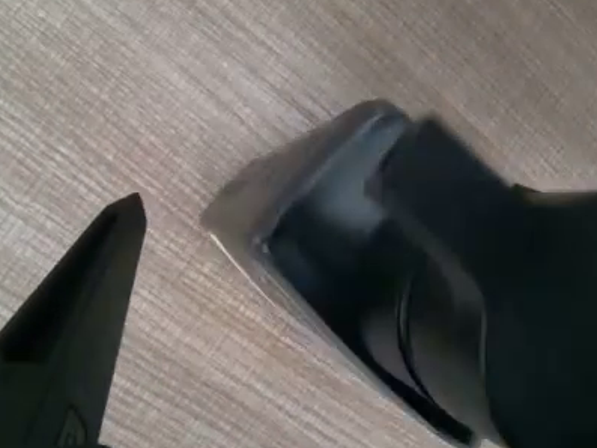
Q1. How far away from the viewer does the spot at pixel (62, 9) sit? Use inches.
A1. ~6.1 in.

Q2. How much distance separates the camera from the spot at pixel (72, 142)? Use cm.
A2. ~15.9 cm.

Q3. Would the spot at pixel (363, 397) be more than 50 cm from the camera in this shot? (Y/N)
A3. N.

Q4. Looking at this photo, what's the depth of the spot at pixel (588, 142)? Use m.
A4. ~0.208 m.

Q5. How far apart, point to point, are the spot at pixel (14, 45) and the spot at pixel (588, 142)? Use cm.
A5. ~21.9 cm.

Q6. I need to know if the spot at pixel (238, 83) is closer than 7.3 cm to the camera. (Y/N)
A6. N.

